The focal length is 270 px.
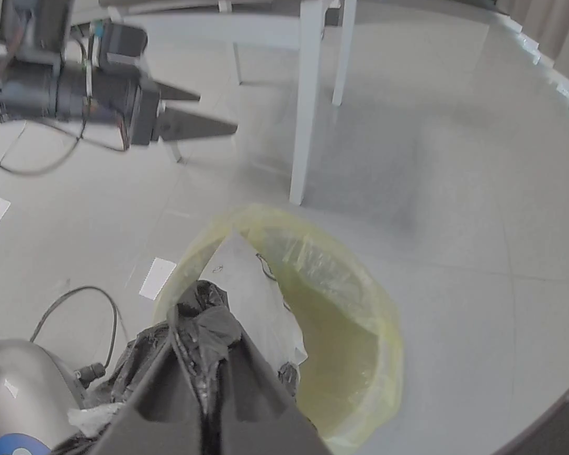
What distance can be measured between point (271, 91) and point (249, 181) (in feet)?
1.14

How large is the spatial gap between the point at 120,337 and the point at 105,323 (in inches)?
1.67

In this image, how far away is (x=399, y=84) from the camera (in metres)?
0.80

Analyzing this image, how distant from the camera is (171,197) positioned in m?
0.57

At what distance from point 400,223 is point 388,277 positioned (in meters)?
0.12

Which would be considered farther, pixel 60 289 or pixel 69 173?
pixel 69 173

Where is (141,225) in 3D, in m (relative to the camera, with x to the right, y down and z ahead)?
(-0.307, 0.002, 0.537)

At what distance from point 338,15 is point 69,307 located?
4.725 feet

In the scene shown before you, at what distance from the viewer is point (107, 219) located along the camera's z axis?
534 millimetres

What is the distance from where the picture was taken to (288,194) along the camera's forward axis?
1.949 ft

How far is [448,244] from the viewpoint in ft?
1.82

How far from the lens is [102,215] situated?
1.762 ft

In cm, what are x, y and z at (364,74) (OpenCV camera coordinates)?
(28.7, -48.4, 81.8)

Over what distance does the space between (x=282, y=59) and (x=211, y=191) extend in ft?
1.96

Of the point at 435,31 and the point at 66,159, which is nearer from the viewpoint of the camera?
the point at 66,159

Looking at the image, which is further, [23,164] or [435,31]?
[435,31]

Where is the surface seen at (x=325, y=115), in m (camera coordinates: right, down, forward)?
(0.122, -0.296, 0.715)

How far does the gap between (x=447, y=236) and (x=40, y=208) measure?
985 millimetres

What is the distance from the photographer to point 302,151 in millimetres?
469

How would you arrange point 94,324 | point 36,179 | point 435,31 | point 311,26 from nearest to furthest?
point 311,26 < point 94,324 < point 36,179 < point 435,31

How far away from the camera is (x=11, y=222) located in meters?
0.50

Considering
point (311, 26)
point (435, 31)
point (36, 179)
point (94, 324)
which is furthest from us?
point (435, 31)

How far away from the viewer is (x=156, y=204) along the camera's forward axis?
1.845 feet
